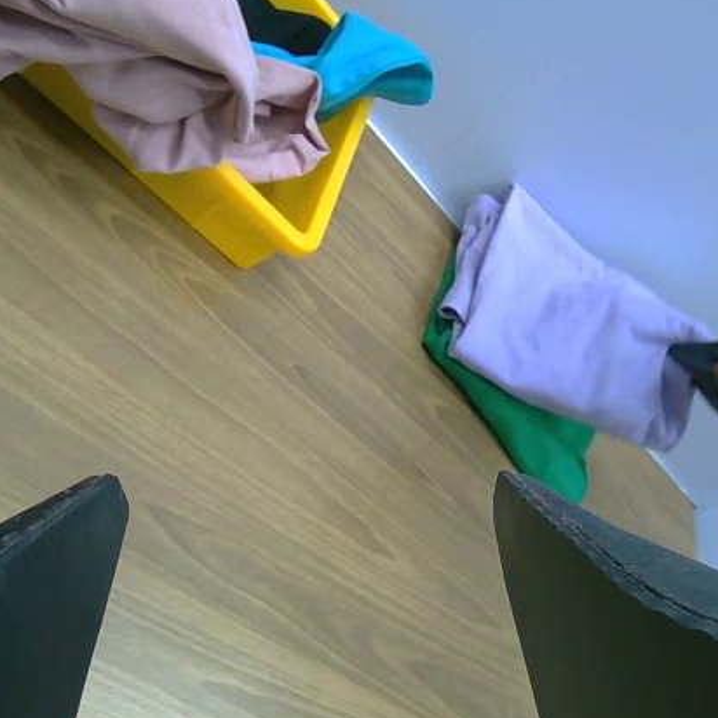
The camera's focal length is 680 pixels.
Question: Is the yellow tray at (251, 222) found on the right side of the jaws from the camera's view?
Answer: No.

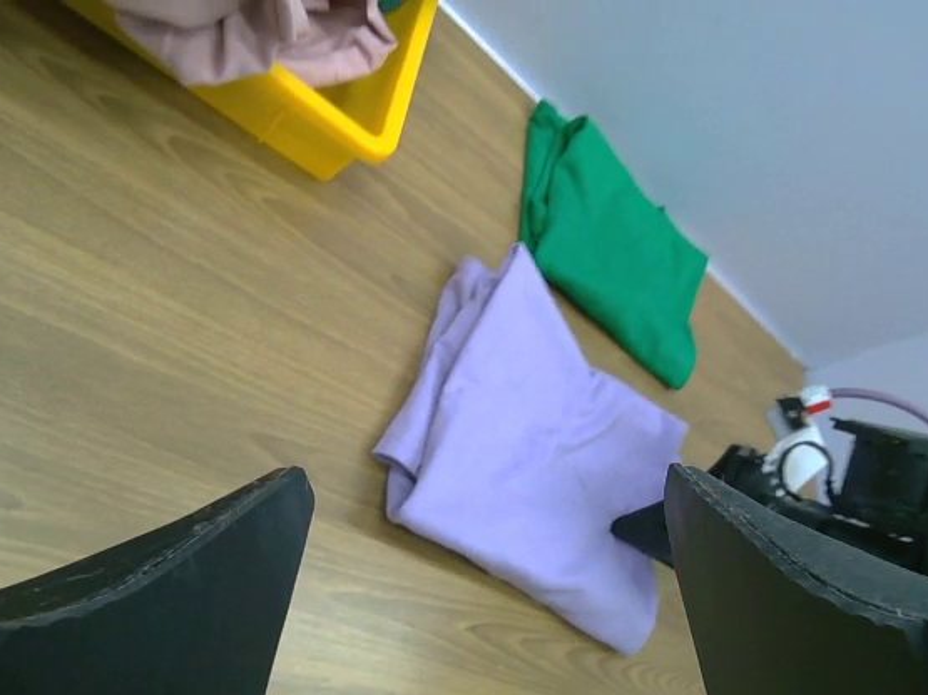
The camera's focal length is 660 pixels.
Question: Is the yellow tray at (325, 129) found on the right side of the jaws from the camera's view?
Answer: No.

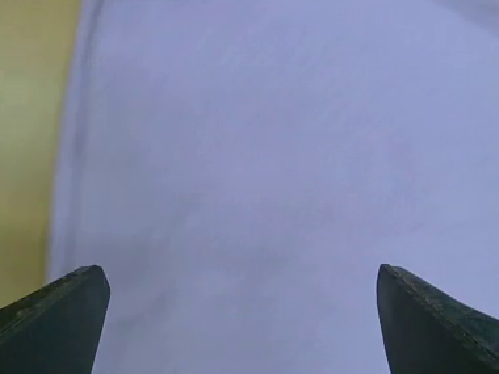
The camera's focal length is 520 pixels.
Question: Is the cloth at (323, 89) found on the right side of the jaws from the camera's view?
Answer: Yes.

